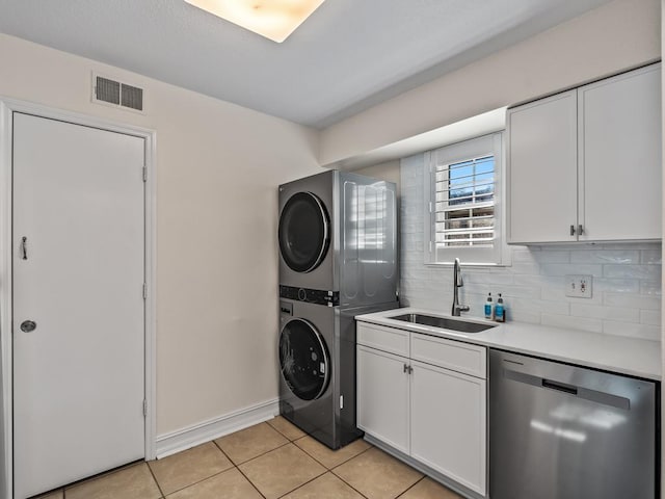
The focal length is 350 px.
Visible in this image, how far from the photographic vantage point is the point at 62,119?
2.07m

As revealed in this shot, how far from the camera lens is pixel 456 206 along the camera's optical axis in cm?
267

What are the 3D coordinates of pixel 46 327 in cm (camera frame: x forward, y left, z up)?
(204, 166, -45)

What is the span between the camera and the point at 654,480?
4.36 ft

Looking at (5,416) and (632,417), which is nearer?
(632,417)

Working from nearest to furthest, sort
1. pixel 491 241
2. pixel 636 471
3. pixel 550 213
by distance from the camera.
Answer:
1. pixel 636 471
2. pixel 550 213
3. pixel 491 241

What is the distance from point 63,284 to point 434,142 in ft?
8.56

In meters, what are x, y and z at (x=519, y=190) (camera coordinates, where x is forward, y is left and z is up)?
(1.98, -1.05, 0.33)

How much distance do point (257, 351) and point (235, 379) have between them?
267 mm

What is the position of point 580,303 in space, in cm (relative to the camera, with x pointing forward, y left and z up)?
(203, -143, -31)

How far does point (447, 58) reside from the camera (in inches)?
83.3

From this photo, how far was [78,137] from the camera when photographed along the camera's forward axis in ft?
6.98

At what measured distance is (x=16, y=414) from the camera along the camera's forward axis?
1946mm

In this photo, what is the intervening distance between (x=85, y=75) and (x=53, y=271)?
3.91 ft

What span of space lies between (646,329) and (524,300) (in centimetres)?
60

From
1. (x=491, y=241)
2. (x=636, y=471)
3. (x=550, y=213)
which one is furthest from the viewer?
(x=491, y=241)

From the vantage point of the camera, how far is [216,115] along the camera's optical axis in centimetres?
270

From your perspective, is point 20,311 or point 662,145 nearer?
point 662,145

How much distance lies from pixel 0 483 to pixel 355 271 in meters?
2.33

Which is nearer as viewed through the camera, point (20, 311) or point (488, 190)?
point (20, 311)

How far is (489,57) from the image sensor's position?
2074 mm

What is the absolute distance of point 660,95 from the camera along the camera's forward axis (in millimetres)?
1516

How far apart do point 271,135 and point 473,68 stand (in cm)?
165
